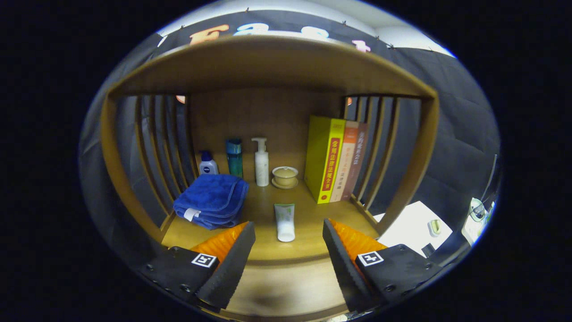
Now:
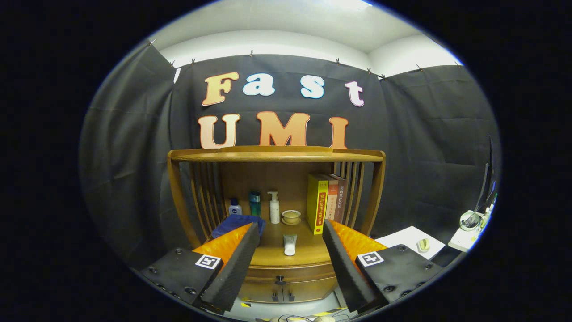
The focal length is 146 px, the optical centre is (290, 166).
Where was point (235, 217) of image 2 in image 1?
[206, 178]
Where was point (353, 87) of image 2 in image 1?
[360, 45]
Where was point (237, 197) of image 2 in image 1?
[211, 149]
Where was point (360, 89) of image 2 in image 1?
[368, 49]
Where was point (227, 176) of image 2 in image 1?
[197, 119]
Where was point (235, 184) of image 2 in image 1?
[207, 131]
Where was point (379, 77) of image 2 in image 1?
[387, 45]
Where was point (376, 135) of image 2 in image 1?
hidden
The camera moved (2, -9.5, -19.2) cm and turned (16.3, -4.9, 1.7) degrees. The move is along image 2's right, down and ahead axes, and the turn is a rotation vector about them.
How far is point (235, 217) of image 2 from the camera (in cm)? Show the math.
Match in image 1: (206, 178)
Lens distortion: too large to triangulate
Depth by eye ≈ 56.0 cm
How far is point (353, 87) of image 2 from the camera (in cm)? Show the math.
Match in image 1: (360, 45)
Lens distortion: too large to triangulate
Depth by eye ≈ 101.2 cm
